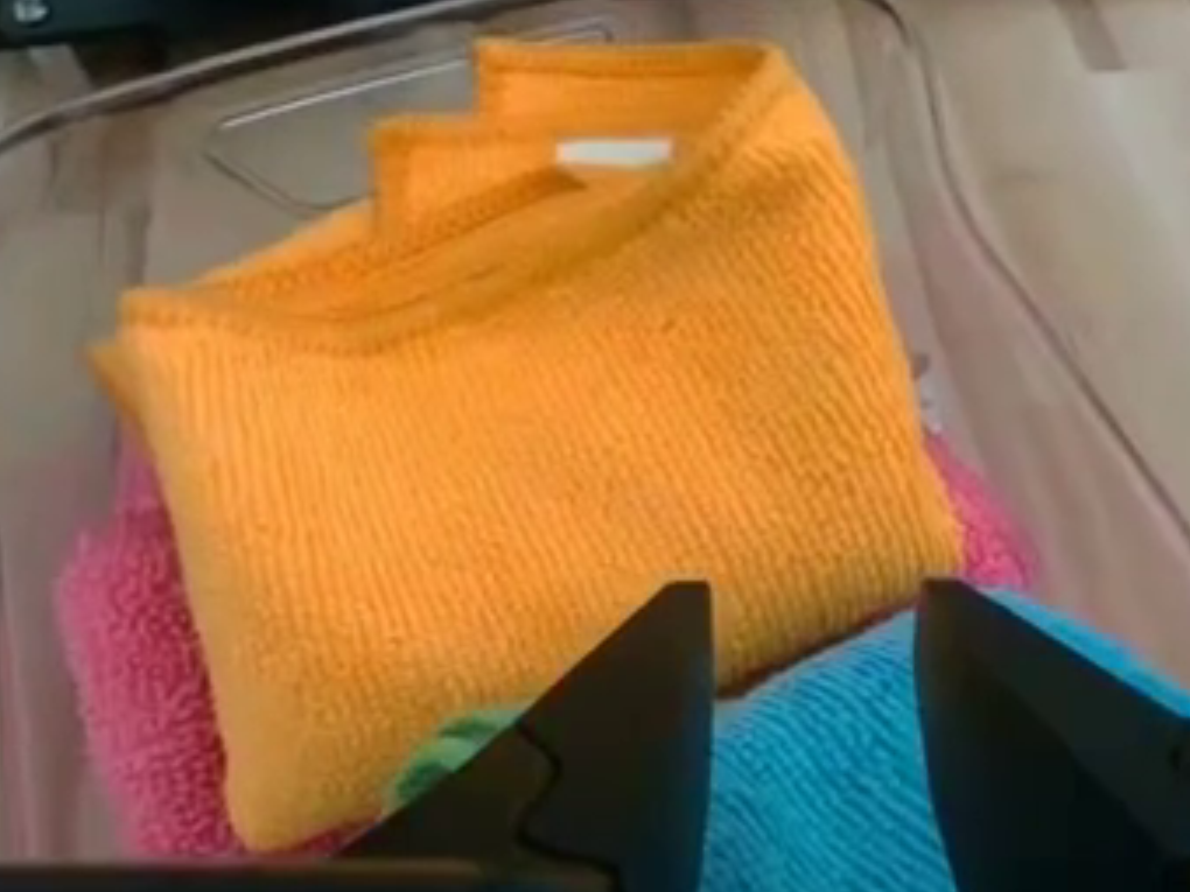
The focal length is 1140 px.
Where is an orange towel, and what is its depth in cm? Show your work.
Pixel: (526, 404)
Edges: (174, 521), (878, 266)
Size in the image = √((878 − 174)² + (521 − 266)²) = 749 px
True size ≈ 10.9 cm
Depth = focal length × true size ÷ size in the image = 1140 × 10.9 ÷ 749 = 16.6 cm
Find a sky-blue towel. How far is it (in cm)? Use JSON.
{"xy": [838, 848], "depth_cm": 13.7}
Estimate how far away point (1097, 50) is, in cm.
35.8
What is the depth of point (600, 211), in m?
0.18
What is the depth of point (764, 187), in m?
0.17
